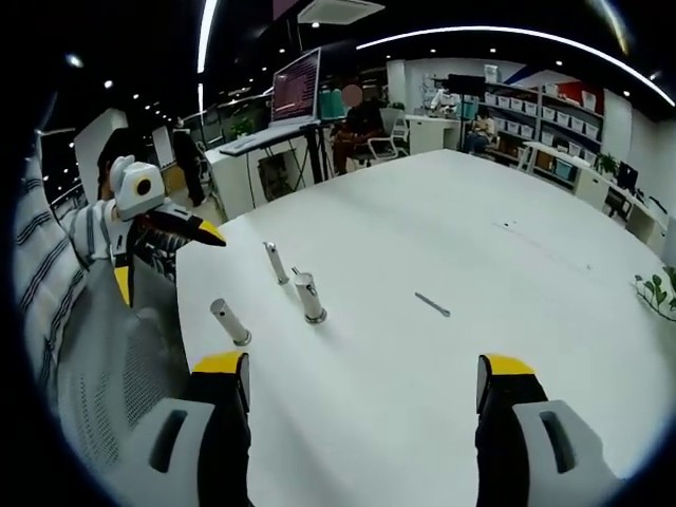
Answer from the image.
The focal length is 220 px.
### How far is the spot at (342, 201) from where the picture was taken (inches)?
20.1 inches

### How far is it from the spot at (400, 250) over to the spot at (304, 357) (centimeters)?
21.7 centimeters

